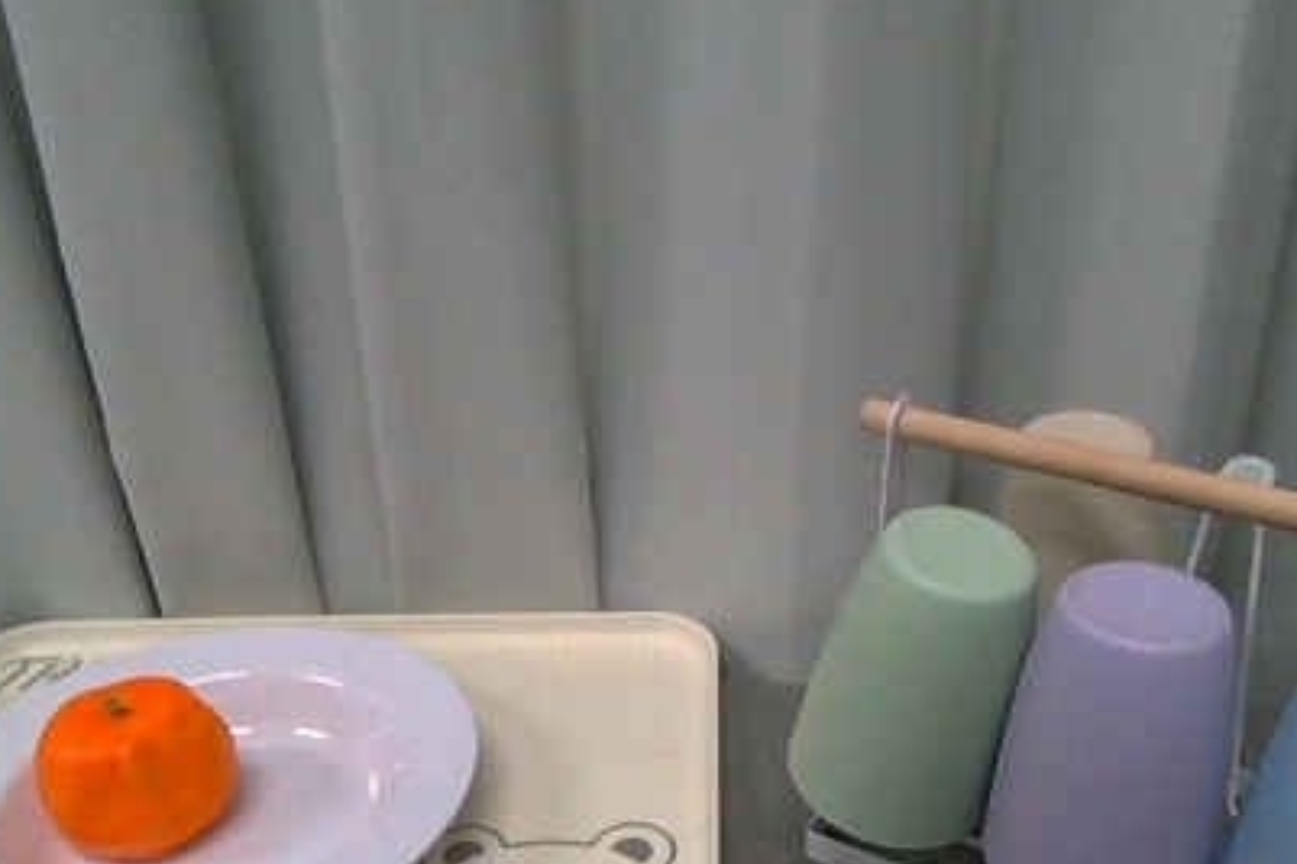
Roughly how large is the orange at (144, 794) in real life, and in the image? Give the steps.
Physical size ≈ 7.2 cm
Edges: (111, 684), (162, 854)
Size in the image = √((162 − 111)² + (854 − 684)²) = 177 px
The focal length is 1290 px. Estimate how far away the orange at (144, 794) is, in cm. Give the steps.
Depth = focal length × physical size / size in the image = 1290 × 7.2 / 177 = 52.5 cm
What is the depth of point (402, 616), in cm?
66.9
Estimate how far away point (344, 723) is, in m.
0.599
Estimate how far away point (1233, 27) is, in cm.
48.2
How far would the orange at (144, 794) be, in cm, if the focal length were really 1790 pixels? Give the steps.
Depth = focal length × physical size / size in the image = 1790 × 7.2 / 177 = 72.8 cm
